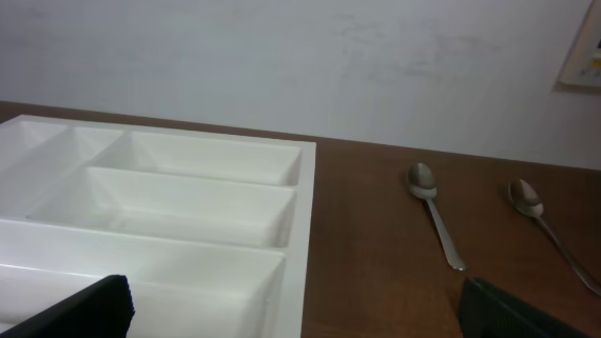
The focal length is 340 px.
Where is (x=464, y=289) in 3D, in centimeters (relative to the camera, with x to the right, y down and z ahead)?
(4.5, 3.3, 9.4)

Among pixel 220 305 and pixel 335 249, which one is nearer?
pixel 220 305

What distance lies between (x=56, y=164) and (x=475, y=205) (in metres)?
0.555

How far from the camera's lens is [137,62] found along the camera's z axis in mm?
614

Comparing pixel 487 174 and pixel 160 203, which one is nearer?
pixel 160 203

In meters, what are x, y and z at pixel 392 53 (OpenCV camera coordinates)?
(0.151, -0.190, 0.562)

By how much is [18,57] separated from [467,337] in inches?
32.90

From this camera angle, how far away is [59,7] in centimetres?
58.3

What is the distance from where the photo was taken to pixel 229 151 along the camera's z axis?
1.549 feet

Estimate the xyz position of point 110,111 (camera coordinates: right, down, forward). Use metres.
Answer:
(-0.376, -0.115, 0.662)

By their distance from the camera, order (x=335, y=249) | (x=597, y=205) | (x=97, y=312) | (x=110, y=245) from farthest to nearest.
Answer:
(x=597, y=205) → (x=335, y=249) → (x=110, y=245) → (x=97, y=312)

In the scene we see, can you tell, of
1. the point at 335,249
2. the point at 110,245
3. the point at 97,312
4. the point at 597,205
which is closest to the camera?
the point at 97,312

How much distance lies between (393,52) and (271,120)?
0.793ft

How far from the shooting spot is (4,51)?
628 millimetres

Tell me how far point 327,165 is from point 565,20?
16.37 inches

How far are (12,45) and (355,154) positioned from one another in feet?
2.199

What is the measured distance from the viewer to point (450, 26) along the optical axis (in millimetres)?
536

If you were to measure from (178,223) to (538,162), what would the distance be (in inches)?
23.85

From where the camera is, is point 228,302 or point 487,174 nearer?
point 228,302

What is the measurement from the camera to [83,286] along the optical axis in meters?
0.300

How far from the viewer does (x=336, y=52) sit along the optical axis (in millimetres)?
571

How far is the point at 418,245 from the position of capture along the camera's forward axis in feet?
1.263

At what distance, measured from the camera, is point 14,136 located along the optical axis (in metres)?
0.461
